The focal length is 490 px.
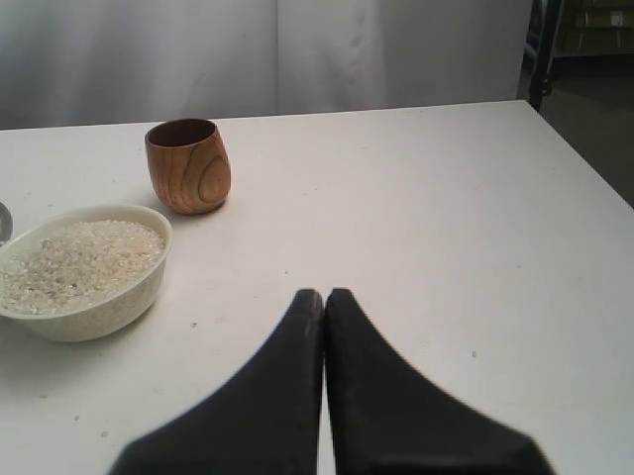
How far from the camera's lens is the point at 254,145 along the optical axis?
2.000 ft

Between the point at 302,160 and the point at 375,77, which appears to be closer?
the point at 302,160

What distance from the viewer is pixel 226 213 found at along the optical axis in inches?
19.04

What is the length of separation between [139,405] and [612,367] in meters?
0.301

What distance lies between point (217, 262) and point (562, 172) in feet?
1.233

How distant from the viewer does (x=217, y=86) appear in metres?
0.862

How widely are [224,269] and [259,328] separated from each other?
0.252 feet

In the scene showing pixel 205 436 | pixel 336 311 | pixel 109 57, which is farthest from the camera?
pixel 109 57

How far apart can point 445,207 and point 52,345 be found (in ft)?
1.161

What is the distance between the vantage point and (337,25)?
2.507 feet

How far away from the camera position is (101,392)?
312 mm

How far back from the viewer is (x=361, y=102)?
2.753 ft

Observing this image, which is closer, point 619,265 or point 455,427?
point 455,427

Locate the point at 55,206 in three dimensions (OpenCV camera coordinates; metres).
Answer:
(-0.263, -0.011, 0.496)

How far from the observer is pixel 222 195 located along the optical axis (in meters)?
0.485

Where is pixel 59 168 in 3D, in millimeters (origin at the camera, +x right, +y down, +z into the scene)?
(-294, -56, 564)

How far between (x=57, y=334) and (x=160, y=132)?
22.7cm

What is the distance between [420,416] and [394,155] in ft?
1.720

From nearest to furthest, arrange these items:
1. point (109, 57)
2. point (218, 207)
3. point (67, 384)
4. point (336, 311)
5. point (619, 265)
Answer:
point (336, 311), point (67, 384), point (619, 265), point (218, 207), point (109, 57)

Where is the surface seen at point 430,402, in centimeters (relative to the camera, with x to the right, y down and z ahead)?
(1.6, 2.7, 7.0)

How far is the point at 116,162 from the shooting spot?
22.46 inches

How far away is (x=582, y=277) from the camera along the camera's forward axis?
389mm

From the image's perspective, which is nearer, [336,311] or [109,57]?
[336,311]
